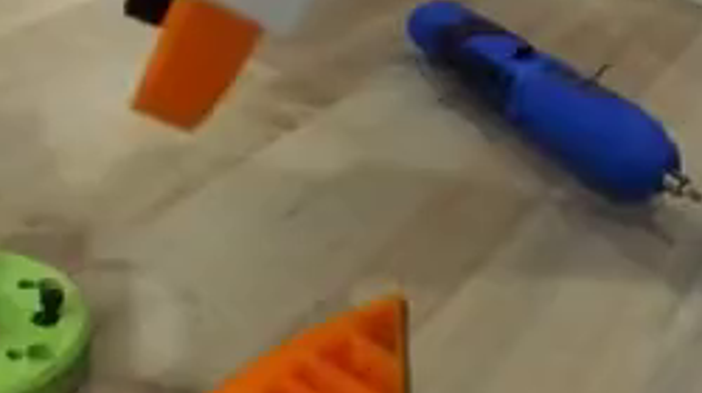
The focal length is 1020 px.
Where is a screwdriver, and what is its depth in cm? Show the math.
Location: (543, 94)
Opposite edges: (532, 141), (574, 72)
Size in the image = √((574 − 532)² + (141 − 72)²) = 81 px
Actual size ≈ 4.5 cm
Depth = focal length × actual size / size in the image = 1020 × 4.5 / 81 = 56.7 cm
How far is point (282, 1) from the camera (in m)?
0.30
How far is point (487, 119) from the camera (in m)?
0.60
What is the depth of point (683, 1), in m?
0.82
